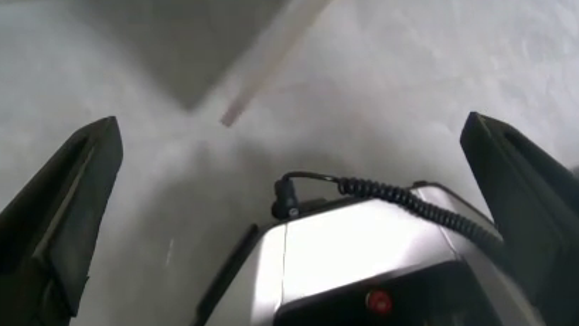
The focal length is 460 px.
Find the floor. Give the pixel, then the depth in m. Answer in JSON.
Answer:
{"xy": [21, 75], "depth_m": 0.697}

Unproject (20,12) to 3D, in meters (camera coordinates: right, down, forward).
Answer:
(-0.430, -0.240, 0.703)

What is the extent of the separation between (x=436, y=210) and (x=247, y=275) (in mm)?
250

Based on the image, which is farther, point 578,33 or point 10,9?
point 578,33

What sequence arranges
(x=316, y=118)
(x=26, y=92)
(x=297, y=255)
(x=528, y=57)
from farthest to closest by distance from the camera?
(x=528, y=57) > (x=316, y=118) > (x=26, y=92) > (x=297, y=255)

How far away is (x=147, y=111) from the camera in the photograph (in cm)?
74.8

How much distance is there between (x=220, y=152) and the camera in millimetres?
774

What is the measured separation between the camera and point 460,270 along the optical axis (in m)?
0.608

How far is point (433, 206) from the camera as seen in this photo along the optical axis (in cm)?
59.5

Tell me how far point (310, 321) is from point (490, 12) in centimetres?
75.6

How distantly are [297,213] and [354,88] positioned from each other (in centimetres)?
37.1

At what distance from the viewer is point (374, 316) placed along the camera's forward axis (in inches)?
22.57

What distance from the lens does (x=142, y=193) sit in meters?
0.731

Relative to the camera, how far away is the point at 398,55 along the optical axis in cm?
88.9

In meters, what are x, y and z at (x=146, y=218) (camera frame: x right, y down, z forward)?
(-0.230, 0.089, 0.729)

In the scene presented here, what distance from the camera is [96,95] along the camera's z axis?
727 millimetres

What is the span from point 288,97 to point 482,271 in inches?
16.23

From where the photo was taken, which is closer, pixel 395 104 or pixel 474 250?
pixel 474 250
